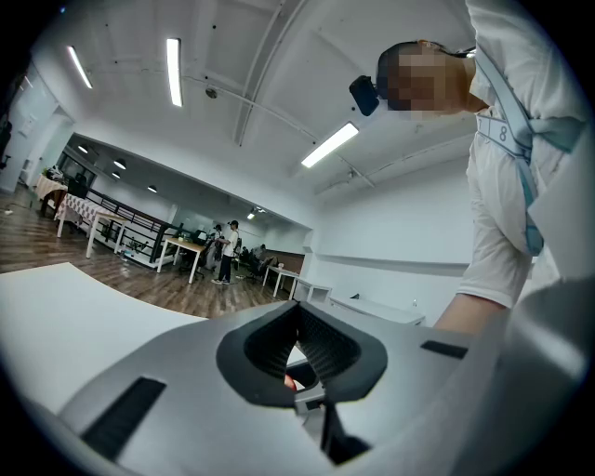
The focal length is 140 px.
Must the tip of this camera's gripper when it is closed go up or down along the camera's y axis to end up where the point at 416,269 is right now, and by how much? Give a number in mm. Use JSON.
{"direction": "down", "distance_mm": 475}

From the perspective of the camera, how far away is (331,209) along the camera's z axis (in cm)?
390.3

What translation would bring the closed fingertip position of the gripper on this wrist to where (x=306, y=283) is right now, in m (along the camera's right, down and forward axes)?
(0.206, 0.998, 2.869)

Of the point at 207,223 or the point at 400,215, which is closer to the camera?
the point at 400,215

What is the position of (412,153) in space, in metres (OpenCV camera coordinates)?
(1.853, -1.306, 1.680)

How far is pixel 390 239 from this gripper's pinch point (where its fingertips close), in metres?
2.681

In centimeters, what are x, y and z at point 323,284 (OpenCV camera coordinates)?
(64.4, 121.1, 327.2)

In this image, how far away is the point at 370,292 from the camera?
7.614 ft

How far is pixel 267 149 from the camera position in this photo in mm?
3066

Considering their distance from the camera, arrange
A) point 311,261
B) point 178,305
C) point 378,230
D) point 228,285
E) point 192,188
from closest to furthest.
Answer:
1. point 178,305
2. point 378,230
3. point 228,285
4. point 311,261
5. point 192,188

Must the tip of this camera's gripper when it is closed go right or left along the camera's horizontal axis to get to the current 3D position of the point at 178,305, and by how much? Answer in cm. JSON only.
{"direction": "left", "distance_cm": 161.6}

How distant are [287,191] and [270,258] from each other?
2630 millimetres

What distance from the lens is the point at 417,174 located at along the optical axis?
196.8 centimetres

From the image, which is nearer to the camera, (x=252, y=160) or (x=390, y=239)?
(x=390, y=239)

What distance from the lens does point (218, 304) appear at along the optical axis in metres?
2.009

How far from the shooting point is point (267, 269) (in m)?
4.788

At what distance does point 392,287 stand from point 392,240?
0.814 m

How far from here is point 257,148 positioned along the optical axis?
3.099 metres

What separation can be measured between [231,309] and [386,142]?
12.670 ft

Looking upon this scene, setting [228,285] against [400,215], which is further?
[228,285]

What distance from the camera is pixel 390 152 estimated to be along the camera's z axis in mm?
2050

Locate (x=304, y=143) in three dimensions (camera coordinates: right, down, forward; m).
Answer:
(0.167, -1.932, 2.650)

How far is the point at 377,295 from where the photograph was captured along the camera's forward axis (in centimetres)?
218.3

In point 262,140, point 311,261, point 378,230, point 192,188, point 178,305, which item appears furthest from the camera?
point 192,188

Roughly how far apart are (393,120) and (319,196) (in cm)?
280.2

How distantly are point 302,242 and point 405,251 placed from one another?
3.126 m

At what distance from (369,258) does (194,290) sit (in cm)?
332.6
